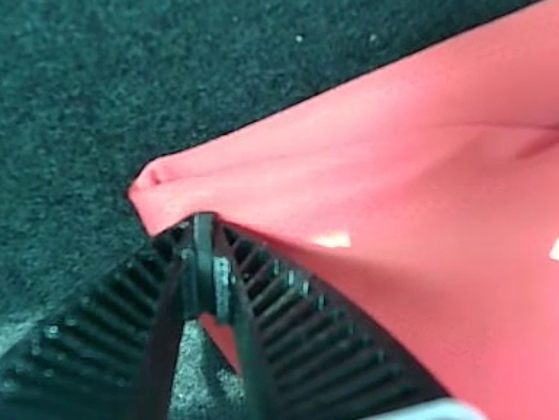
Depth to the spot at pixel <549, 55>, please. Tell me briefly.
Roughly 4.2 in from the viewpoint.

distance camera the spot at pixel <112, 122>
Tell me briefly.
Roughly 4.4 in.

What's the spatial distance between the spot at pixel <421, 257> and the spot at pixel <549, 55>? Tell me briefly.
I'd say 1.7 in.

